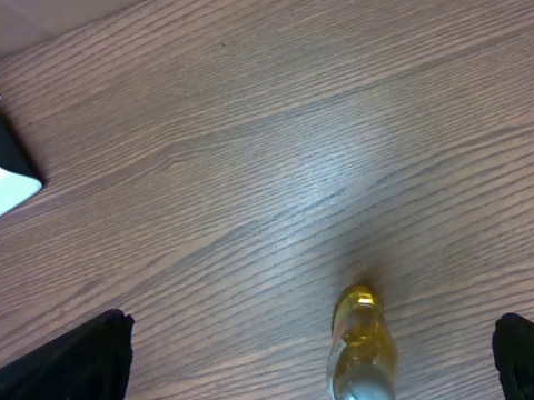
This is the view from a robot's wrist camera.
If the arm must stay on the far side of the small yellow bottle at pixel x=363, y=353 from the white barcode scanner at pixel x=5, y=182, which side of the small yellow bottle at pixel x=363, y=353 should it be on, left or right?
Right
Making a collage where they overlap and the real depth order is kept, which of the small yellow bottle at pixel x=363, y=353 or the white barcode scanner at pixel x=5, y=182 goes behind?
The white barcode scanner
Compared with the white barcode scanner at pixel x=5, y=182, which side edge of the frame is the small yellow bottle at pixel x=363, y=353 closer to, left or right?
Right
